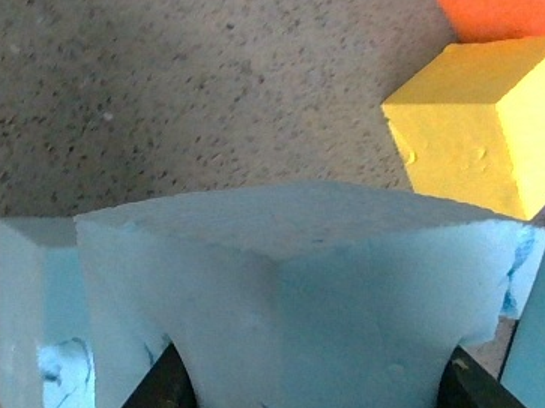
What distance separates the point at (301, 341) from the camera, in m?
0.070
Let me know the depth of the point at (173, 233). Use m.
0.084
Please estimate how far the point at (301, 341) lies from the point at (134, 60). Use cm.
17.1
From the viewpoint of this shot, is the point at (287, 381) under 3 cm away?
no
